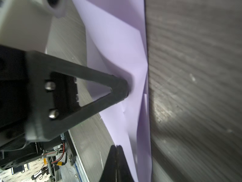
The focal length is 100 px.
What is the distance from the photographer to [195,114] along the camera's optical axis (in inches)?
2.51

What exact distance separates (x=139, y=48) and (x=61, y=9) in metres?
0.086

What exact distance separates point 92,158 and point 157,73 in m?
0.208

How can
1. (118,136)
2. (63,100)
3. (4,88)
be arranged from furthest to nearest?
(118,136)
(63,100)
(4,88)

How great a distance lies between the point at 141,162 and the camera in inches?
3.94

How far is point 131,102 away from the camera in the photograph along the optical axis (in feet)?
0.326

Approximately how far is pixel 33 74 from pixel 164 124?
0.103m

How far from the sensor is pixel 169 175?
0.082 m

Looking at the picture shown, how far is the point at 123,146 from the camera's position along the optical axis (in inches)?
4.71

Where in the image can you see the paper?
(116, 39)

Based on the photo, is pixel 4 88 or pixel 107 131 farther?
pixel 107 131

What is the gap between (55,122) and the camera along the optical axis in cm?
7.9

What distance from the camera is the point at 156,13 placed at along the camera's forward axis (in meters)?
0.070

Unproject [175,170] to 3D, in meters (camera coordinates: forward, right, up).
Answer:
(0.078, 0.041, -0.056)

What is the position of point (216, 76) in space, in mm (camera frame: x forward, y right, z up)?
(54, 49, 7)

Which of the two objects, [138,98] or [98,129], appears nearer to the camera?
[138,98]

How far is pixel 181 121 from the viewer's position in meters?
0.070

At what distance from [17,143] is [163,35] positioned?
0.431 ft
